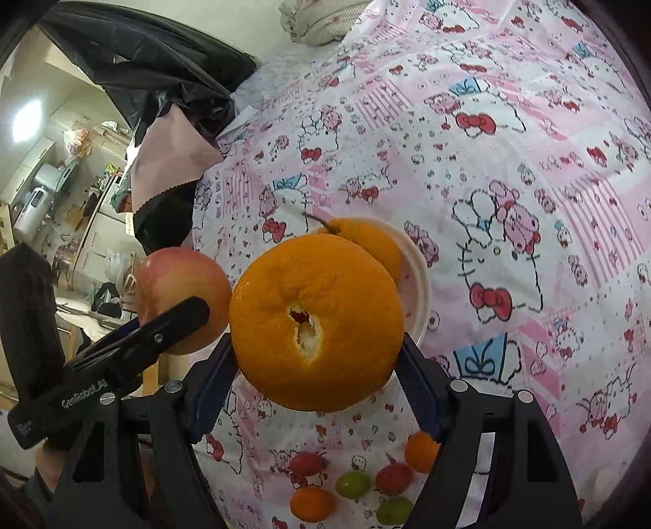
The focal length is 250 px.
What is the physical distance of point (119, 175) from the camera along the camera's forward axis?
6.807 ft

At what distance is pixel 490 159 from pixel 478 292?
0.482 ft

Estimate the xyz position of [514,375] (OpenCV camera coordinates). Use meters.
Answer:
(0.161, 0.085, 0.141)

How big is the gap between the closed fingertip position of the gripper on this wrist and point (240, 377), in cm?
23.0

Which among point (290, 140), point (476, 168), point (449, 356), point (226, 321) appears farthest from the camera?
point (290, 140)

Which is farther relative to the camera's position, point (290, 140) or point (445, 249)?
point (290, 140)

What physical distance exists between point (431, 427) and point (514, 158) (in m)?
0.270

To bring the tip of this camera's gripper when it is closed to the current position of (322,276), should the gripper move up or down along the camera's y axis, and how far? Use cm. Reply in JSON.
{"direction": "up", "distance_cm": 3.4}

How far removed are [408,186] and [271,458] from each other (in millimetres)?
362

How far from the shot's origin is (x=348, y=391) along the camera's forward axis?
80mm

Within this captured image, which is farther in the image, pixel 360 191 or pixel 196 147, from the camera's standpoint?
pixel 196 147

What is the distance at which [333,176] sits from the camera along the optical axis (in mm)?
343

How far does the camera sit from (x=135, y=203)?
425 mm

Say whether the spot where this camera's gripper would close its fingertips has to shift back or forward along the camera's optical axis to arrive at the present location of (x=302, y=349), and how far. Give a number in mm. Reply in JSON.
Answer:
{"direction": "back", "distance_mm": 49}

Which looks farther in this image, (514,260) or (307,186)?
(307,186)

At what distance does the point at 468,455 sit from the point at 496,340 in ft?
0.557

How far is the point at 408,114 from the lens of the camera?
0.292 m

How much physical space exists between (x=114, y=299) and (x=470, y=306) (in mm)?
2529

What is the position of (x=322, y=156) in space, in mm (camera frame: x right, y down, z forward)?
(11, -186, 380)

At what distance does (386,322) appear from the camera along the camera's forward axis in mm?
86

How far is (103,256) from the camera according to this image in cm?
179.3

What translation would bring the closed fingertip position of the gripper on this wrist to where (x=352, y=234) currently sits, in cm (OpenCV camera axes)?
(2.7, -6.3, 5.8)

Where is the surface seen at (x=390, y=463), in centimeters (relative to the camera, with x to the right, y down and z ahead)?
(7.1, 18.1, 17.6)

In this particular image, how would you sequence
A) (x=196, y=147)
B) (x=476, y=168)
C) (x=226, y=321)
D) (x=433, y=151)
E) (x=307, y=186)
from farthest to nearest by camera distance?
1. (x=196, y=147)
2. (x=307, y=186)
3. (x=433, y=151)
4. (x=476, y=168)
5. (x=226, y=321)

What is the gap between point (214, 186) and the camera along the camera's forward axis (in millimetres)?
521

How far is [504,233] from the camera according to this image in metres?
0.185

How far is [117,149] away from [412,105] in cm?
320.6
